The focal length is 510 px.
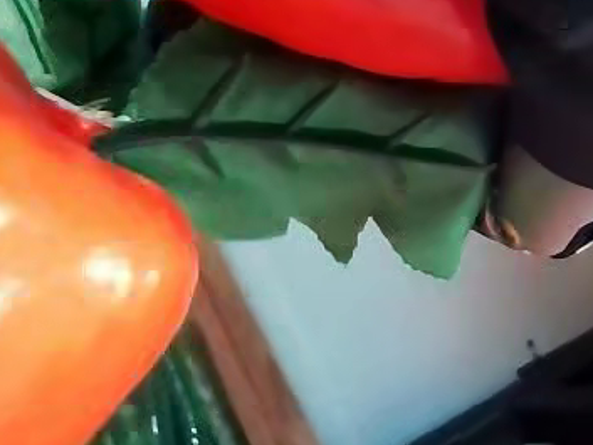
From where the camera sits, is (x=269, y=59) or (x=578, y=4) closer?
(x=578, y=4)

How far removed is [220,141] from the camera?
3.51 inches

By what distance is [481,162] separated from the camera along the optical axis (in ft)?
0.263

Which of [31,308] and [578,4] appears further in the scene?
[31,308]

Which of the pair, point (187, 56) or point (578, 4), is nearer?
point (578, 4)

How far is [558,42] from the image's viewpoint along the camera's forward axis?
58mm

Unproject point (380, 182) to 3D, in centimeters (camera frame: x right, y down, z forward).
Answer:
(1.5, -0.7, 8.6)

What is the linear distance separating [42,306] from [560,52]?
0.260 ft

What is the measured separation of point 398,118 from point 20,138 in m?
0.058

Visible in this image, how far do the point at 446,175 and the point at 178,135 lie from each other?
0.046 metres

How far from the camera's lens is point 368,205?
0.298 feet

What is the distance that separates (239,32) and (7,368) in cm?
6.1

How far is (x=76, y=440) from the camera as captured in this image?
0.329ft

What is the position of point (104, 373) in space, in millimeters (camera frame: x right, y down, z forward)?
(-31, 24, 92)

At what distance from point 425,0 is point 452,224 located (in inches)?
1.53

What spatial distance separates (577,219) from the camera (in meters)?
0.079

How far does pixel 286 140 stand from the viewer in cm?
8.7

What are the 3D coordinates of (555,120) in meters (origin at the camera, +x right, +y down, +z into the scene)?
(0.036, -0.014, 0.067)

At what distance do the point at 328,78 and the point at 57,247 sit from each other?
0.049 m

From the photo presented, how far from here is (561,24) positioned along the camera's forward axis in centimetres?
5.5

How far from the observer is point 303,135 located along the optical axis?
0.283 feet
